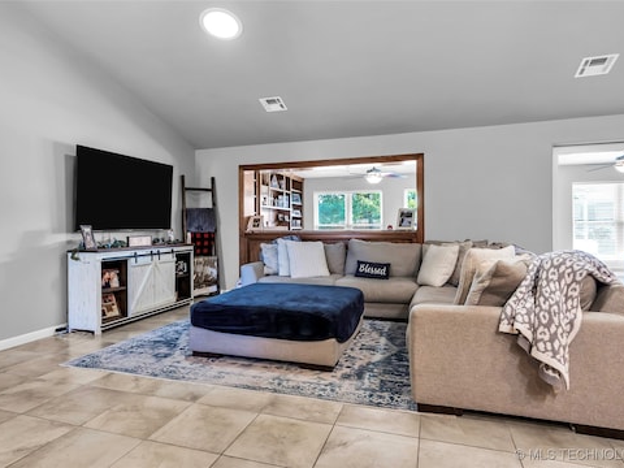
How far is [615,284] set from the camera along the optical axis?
6.86 feet

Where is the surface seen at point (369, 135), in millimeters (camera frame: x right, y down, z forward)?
(786, -1348, 5381)

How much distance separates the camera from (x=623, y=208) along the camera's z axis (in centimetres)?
722

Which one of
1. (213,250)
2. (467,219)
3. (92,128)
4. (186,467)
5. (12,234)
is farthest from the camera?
(213,250)

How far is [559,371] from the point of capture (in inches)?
73.6

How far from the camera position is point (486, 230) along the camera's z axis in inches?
196

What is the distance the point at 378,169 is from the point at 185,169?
3927 mm

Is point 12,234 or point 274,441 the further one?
point 12,234

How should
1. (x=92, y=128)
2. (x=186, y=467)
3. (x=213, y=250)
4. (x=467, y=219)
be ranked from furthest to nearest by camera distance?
1. (x=213, y=250)
2. (x=467, y=219)
3. (x=92, y=128)
4. (x=186, y=467)

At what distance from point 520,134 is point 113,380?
499 centimetres

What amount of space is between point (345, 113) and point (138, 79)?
8.19 feet

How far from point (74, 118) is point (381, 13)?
3.25 m

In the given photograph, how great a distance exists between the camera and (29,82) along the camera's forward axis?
11.7 ft

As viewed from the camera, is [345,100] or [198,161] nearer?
[345,100]

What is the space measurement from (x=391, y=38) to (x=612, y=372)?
121 inches

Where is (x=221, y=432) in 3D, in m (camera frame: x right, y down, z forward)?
(-0.47, 1.02, 1.98)

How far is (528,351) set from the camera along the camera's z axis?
197 centimetres

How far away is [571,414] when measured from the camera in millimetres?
1989

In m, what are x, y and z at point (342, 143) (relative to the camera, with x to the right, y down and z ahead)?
(0.42, -1.28, 5.52)

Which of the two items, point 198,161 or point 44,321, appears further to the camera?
point 198,161

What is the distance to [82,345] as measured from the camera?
137 inches

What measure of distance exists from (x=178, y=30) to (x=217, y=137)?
2.09 m

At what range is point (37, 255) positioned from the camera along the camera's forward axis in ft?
12.0
